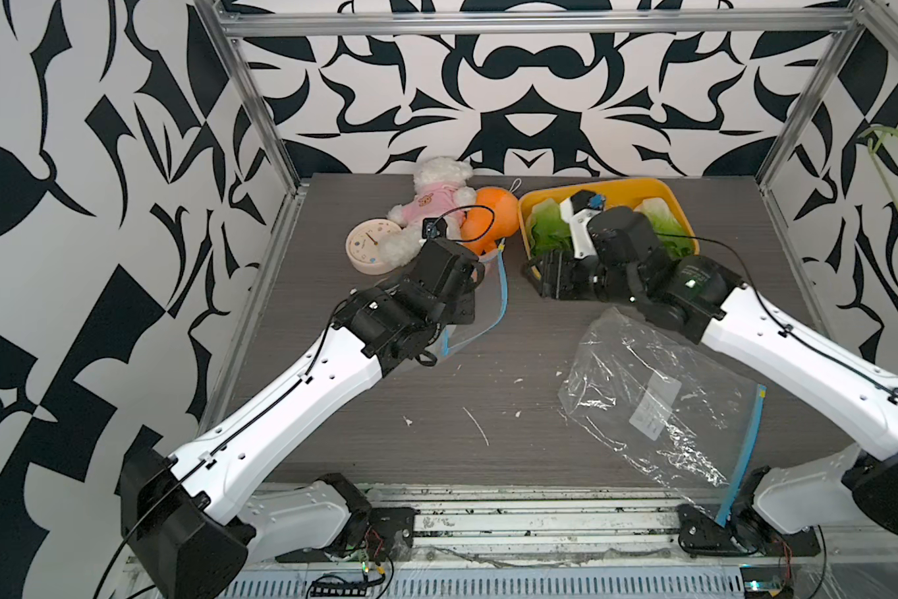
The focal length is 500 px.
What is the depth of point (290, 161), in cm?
122.2
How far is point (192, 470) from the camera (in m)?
0.400
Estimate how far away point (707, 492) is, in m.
0.785
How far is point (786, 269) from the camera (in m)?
1.086
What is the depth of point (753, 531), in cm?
65.2
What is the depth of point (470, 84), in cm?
107.6
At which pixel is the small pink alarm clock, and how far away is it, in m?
(363, 253), 1.051 m
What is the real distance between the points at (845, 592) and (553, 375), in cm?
51.1
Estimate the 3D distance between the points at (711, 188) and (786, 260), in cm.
24.9
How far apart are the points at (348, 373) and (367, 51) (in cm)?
74.6
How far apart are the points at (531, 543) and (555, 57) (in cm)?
87.0
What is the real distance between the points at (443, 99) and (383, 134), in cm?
16.7
